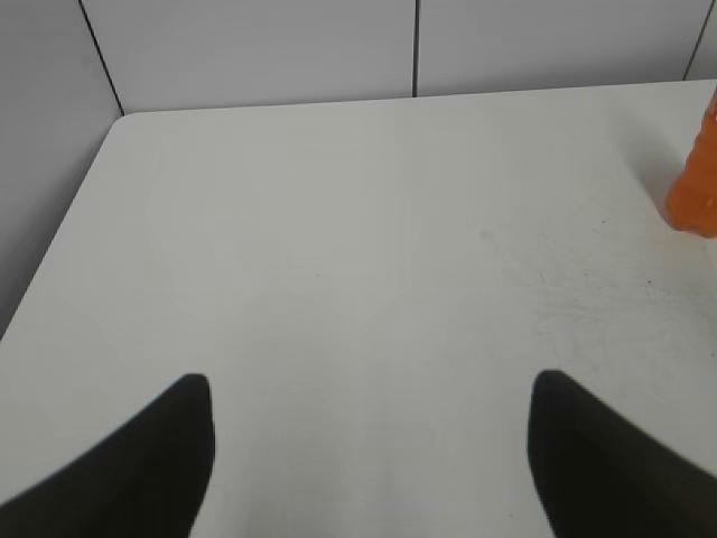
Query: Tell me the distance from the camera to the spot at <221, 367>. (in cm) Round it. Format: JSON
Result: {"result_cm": 45}
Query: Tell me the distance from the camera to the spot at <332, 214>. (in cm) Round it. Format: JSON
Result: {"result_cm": 58}
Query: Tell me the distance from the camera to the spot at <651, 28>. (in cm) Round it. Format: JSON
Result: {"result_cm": 73}
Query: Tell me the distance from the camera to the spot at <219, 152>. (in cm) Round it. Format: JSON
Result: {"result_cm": 68}
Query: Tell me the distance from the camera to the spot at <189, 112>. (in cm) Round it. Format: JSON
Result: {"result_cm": 76}
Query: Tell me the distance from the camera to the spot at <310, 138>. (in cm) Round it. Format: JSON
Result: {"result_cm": 69}
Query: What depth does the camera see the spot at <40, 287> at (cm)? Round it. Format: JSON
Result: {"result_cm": 53}
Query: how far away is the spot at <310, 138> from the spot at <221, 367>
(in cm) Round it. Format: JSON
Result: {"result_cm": 34}
